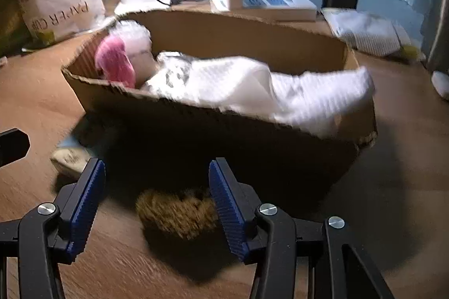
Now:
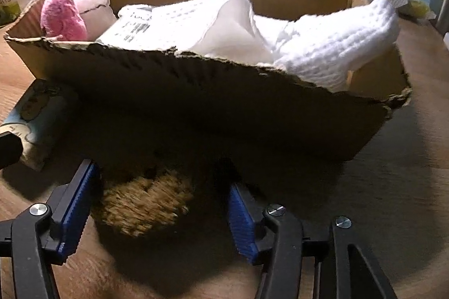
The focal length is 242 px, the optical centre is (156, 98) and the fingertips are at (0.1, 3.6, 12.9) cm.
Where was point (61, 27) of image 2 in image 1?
[116, 71]
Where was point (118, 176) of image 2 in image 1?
[173, 196]
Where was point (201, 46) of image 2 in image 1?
[233, 100]
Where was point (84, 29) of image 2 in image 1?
[133, 73]
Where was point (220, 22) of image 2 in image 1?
[248, 84]
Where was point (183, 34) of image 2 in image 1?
[218, 88]
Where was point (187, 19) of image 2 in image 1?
[221, 76]
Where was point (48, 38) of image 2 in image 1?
[114, 84]
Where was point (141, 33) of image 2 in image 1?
[182, 82]
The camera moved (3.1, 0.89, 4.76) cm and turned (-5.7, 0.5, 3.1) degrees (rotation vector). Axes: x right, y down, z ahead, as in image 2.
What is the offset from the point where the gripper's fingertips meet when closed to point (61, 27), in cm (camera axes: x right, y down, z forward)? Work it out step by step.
In image 1: (116, 71)
Lens distortion: too large to triangulate
Depth ≈ 16.0 cm
Right of the camera ≈ -6.9 cm
Down from the camera ≈ -5.2 cm
From the fingertips = (right, down, depth) − fingertips = (-6.9, -5.2, 16.0) − (0.1, 3.6, 12.9) = (-7.0, -8.8, 3.1) cm
If I closed now, would that point be between the fingertips? no
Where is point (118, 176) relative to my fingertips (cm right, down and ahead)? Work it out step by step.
In image 1: (173, 196)
Lens distortion: small
Without the rotation = (173, 196) rotated by (5.7, -0.5, -3.1) degrees = (175, 168)
Disparity in x = 175 − 118 = 57 px
Pixels from centre = 175 − 156 = 19 px
Depth = (focal length × move right − pixels from centre × move ahead) ÷ disparity = (242 × 3.1 − 19 × 4.76) ÷ 57 = (750.2 − 90.44) ÷ 57 = 659.76 ÷ 57 = 11.6 cm
Right of the camera ≈ -1.9 cm
Down from the camera ≈ 3.9 cm
From the fingertips = (right, down, depth) − fingertips = (-1.9, 3.9, 11.6) − (0.1, 3.6, 12.9) = (-2.0, 0.3, -1.3) cm
If I closed now, would that point be between the fingertips? maybe
